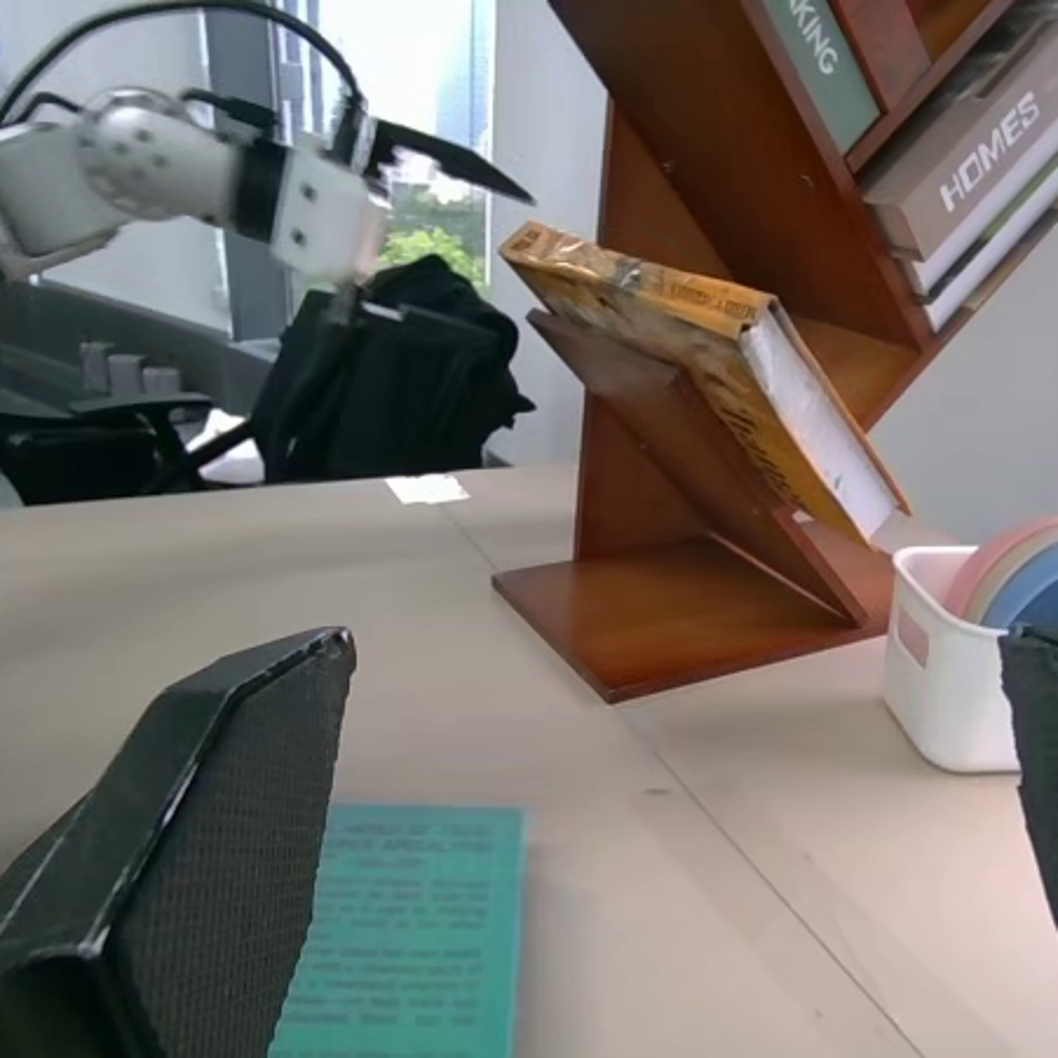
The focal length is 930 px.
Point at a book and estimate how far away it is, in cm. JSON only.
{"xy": [721, 329], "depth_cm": 36.0}
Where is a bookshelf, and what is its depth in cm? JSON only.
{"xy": [747, 69], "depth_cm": 43.0}
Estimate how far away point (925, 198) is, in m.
0.44
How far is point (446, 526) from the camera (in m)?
0.72
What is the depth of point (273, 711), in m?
0.08
